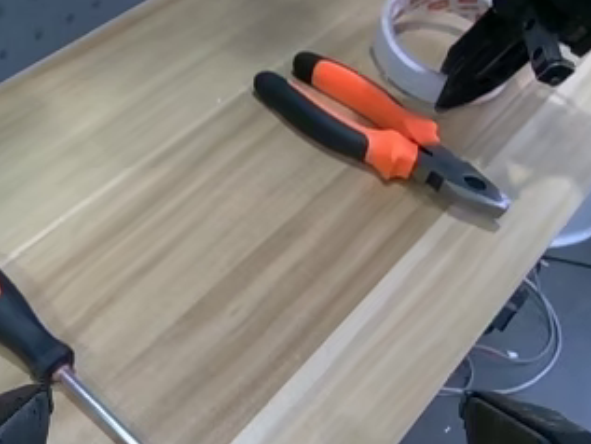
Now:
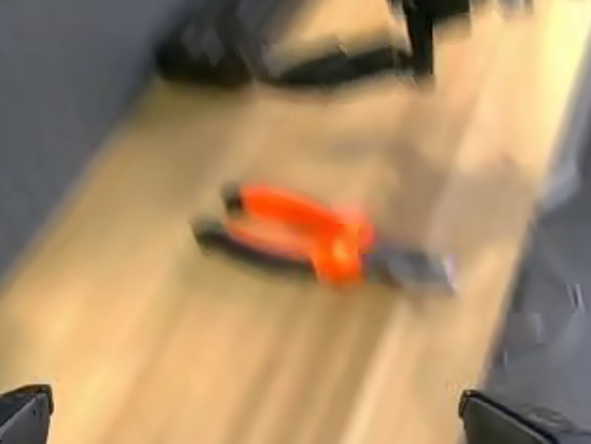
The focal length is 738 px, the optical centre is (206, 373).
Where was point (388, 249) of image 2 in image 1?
[447, 165]
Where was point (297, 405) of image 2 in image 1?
[309, 275]
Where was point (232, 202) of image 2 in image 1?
[303, 70]
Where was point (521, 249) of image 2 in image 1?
[575, 212]
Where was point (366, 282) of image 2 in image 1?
[416, 184]
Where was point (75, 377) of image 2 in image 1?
[87, 172]
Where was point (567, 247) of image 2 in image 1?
[564, 298]
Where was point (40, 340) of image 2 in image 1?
[62, 126]
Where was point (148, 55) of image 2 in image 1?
out of view
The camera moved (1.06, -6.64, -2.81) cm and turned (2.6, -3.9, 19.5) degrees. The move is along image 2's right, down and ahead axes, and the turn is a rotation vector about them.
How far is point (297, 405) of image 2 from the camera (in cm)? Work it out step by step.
Match in image 1: (309, 275)
Lens distortion: small
With the camera's turn undone = (309, 275) rotated by (-2.6, 3.9, -19.5) degrees = (326, 270)
Disparity in y = 270 - 405 = -135 px
Pixels from centre = 270 - 373 = -103 px
Depth = (focal length · move down - pixels from centre · move ahead) / disparity = (738 · (-6.64) - (-103) · (-2.81)) / (-135) = (-4900.32 - 289.43) / (-135) = -5189.75 / (-135) = 38.4 cm
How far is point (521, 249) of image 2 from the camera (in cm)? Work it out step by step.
Match in image 1: (575, 212)
Lens distortion: small
With the camera's turn undone = (575, 212) rotated by (-2.6, 3.9, -19.5) degrees = (562, 117)
Disparity in y = 117 - 249 = -132 px
Pixels from centre = 117 - 373 = -256 px
Depth = (focal length · move down - pixels from centre · move ahead) / disparity = (738 · (-6.64) - (-256) · (-2.81)) / (-132) = (-4900.32 - 719.36) / (-132) = -5619.68 / (-132) = 42.6 cm
